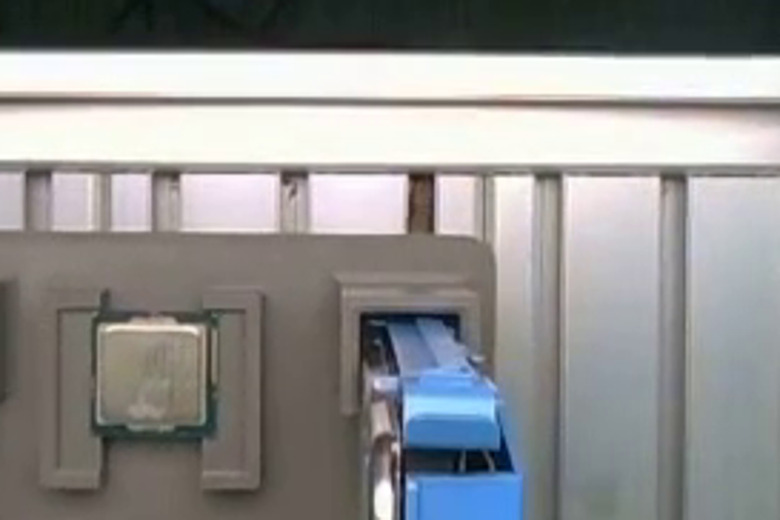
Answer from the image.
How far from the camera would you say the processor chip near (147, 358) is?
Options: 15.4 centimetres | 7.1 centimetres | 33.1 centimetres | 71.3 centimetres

33.1 centimetres

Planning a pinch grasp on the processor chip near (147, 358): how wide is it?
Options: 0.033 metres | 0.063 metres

0.033 metres

